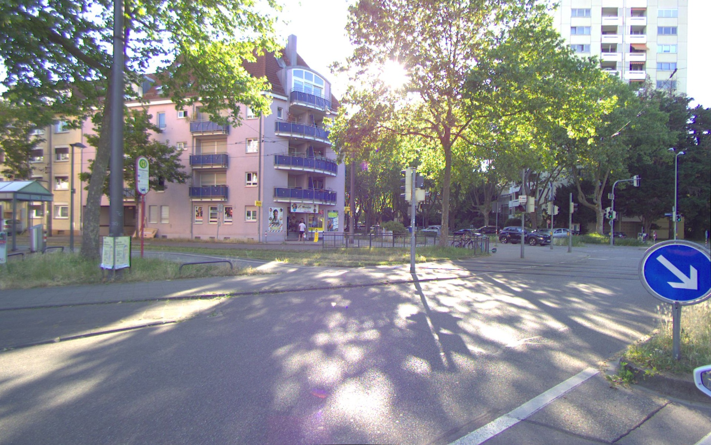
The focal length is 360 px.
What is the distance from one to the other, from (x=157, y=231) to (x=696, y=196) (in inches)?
2377

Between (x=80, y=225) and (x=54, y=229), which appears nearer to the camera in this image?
(x=80, y=225)

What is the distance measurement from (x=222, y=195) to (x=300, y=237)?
7.46 m

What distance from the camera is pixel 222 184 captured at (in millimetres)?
31014

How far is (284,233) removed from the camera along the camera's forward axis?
32.2 meters

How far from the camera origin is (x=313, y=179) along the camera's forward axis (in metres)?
36.1

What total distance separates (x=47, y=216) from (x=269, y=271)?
33.8 meters

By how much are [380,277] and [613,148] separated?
3505 cm

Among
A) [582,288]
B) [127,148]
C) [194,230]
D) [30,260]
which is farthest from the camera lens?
[194,230]

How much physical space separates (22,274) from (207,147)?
978 inches

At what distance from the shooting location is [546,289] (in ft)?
29.6

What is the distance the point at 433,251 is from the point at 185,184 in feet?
78.8

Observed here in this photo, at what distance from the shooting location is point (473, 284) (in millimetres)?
9802

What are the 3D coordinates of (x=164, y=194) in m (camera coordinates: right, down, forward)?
(-17.63, -2.66, 33.20)

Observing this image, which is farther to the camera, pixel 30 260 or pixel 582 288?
pixel 30 260

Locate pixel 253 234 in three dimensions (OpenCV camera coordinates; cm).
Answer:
(-883, 74, 3079)

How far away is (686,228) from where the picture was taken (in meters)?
60.3

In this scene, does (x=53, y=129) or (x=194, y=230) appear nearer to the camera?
(x=194, y=230)

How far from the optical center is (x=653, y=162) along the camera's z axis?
4534cm

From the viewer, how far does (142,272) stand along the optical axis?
1054 centimetres

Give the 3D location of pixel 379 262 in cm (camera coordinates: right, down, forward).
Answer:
(85, 146, 1483)

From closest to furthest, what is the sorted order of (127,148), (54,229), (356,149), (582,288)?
(582,288) → (356,149) → (127,148) → (54,229)

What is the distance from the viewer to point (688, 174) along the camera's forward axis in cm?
4386
